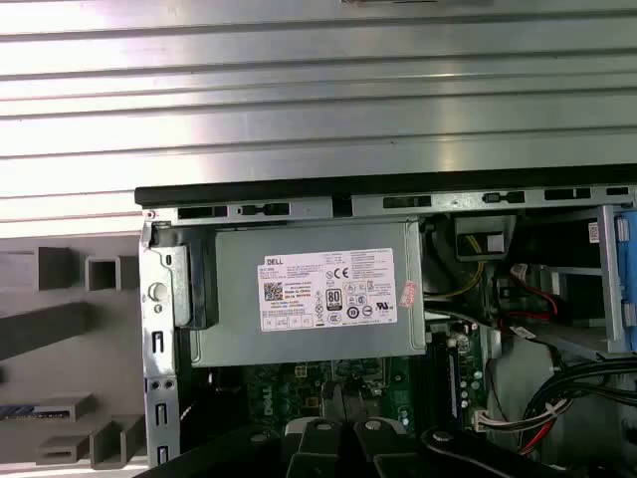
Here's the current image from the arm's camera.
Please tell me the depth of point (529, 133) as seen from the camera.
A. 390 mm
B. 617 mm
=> A.
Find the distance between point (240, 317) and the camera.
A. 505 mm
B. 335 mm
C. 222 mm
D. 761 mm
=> C.
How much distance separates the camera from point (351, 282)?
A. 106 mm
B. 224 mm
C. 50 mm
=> B.
